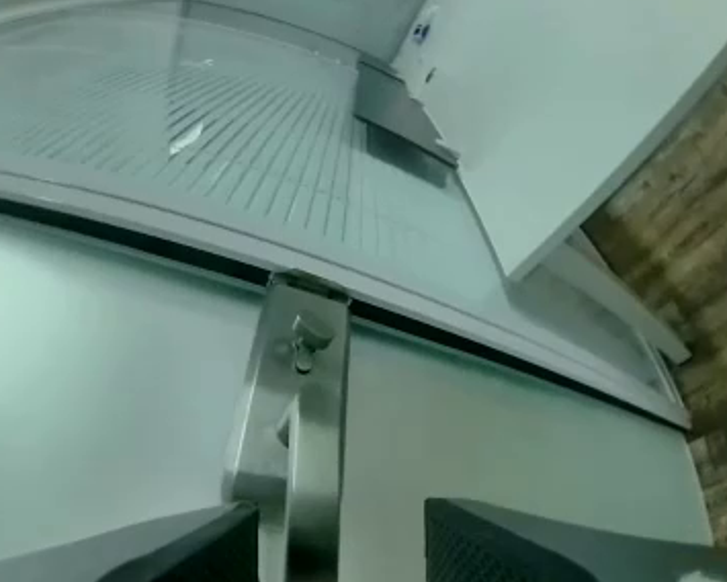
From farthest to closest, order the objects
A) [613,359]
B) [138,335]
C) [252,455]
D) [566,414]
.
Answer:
[613,359] > [566,414] > [138,335] > [252,455]

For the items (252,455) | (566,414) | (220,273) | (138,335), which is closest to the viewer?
(252,455)

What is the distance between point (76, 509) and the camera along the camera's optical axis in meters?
0.09

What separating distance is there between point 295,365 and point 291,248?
4.45 inches

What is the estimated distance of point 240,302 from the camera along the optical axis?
24.0 cm

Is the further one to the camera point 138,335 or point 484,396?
point 484,396

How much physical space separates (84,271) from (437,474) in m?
0.32

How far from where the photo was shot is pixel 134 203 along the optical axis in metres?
0.22

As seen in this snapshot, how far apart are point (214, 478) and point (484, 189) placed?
56.7 centimetres

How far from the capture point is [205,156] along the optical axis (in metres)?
0.35

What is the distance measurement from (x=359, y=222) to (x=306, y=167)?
0.13 m

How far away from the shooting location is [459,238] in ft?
1.68

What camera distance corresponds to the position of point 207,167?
0.34 meters

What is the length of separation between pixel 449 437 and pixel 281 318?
172 millimetres

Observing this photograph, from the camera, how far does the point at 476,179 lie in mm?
563

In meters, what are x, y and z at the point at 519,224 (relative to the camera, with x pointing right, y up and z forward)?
(0.223, 0.101, 0.434)

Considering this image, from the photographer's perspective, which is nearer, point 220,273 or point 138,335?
point 138,335

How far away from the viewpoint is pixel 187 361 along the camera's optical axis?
0.596 ft

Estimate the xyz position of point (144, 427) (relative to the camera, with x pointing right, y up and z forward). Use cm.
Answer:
(-12.6, -7.4, 14.0)

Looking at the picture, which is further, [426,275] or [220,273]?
[426,275]

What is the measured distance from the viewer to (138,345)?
17.2 centimetres

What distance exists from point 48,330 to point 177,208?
138mm

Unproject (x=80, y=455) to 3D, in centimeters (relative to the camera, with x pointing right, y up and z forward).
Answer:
(-15.3, -8.2, 11.1)
